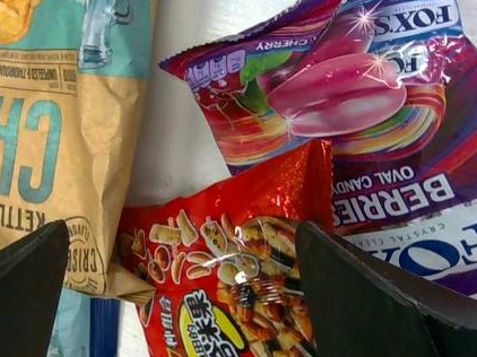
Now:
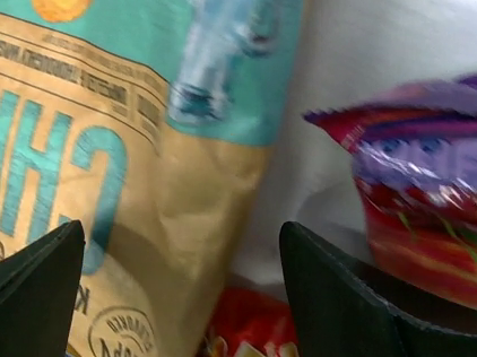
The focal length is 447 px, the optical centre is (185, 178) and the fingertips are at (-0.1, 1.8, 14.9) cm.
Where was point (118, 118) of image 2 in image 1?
[53, 91]
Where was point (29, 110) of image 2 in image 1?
out of view
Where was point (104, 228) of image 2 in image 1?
[51, 166]
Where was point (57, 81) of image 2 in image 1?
[12, 80]
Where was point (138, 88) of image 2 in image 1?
[62, 65]
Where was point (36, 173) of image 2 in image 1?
[2, 141]
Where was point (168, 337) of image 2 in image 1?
[98, 218]
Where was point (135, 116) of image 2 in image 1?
[63, 84]
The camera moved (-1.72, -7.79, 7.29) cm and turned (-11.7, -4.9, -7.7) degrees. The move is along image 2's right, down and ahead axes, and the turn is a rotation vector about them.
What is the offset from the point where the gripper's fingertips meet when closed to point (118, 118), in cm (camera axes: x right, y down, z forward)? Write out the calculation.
Same point in image 1: (53, 91)
Lens distortion: small
Corrected for the turn = (53, 91) rotated by (11.7, 4.9, 7.7) degrees = (106, -22)
Parallax in y = -22 - 118 = -140 px
Pixels from centre = -22 - 178 = -200 px
Depth = (focal length × move down - pixels from centre × move ahead) / parallax = (447 × (-7.79) - (-200) × 7.29) / (-140) = (-3482.13 - (-1458)) / (-140) = -2024.13 / (-140) = 14.5 cm
Right of the camera = (x - centre x) × depth / focal length = (118 - 185) × 14.5 / 447 = -2.2 cm
Down from the camera = (y - centre y) × depth / focal length = (118 - 178) × 14.5 / 447 = -1.9 cm
From the fingertips = (right, down, depth) - fingertips = (-2.2, -1.9, 14.5) - (-0.1, 1.8, 14.9) = (-2.1, -3.7, -0.4) cm
Would closing now pinch that exact spot? no
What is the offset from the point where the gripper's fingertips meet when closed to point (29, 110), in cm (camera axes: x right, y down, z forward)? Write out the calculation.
Same point in image 1: out of view, so can't triangulate
Depth by eye ≈ 15.9 cm
Right of the camera = (x - centre x) × depth / focal length = (29 - 185) × 15.9 / 447 = -5.5 cm
Down from the camera = (y - centre y) × depth / focal length = (110 - 178) × 15.9 / 447 = -2.4 cm
From the fingertips = (right, down, depth) - fingertips = (-5.5, -2.4, 15.9) - (-0.1, 1.8, 14.9) = (-5.4, -4.2, 1.0) cm
Would closing now pinch that exact spot? no
